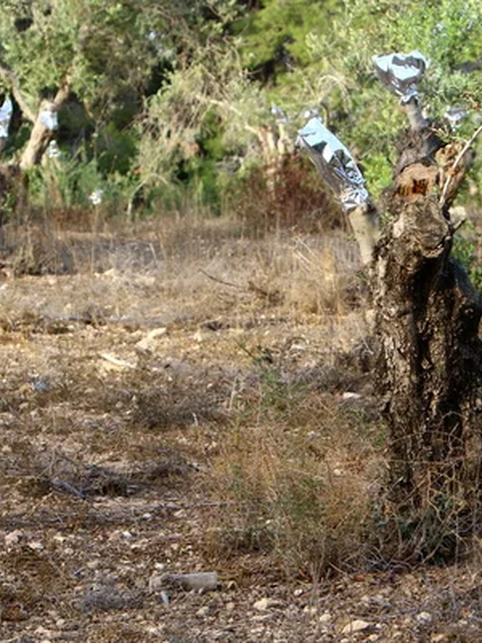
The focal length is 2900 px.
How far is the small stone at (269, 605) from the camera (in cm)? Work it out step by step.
Edges: (253, 608), (281, 600)
Physical size ≈ 7.8 cm
Size in the image = √((281 - 253)² + (608 - 600)²) = 29 px
Distance from the camera = focal length · physical size / size in the image = 2900 · 7.8 / 29 = 780.0 cm
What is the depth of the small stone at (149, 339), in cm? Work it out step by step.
Edges: (164, 327), (141, 352)
Physical size ≈ 19.5 cm
Size in the image = √((164 - 141)² + (352 - 327)²) = 34 px
Distance from the camera = focal length · physical size / size in the image = 2900 · 19.5 / 34 = 1663.2 cm
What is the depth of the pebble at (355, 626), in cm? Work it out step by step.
Edges: (341, 629), (374, 625)
Physical size ≈ 8.5 cm
Size in the image = √((374 - 341)² + (629 - 625)²) = 33 px
Distance from the camera = focal length · physical size / size in the image = 2900 · 8.5 / 33 = 747.0 cm
